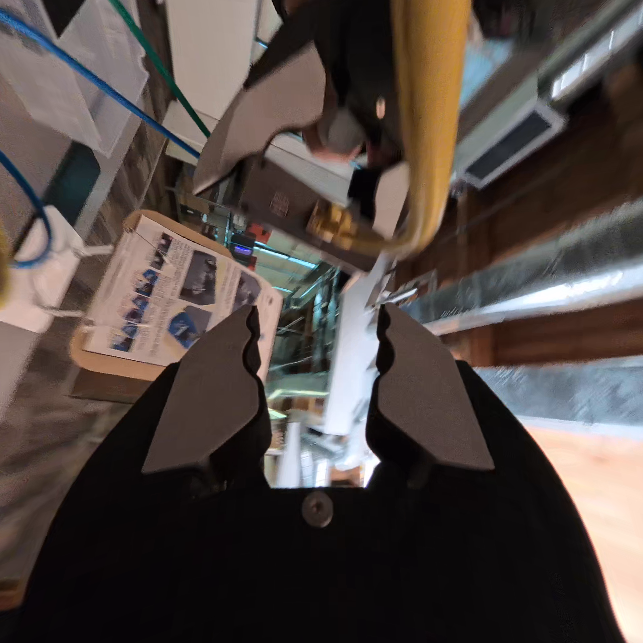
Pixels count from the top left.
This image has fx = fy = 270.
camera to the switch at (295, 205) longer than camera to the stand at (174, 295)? No.
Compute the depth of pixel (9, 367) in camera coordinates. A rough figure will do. Roughly 512 mm.
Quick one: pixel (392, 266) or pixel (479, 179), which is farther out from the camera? Pixel (392, 266).
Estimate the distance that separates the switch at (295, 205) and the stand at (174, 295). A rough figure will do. Roughly 537 mm.
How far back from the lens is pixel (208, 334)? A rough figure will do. Roughly 104 mm.
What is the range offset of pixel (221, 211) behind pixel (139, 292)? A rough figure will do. Roughly 3464 mm.
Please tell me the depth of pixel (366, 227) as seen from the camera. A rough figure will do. Roughly 154 mm.
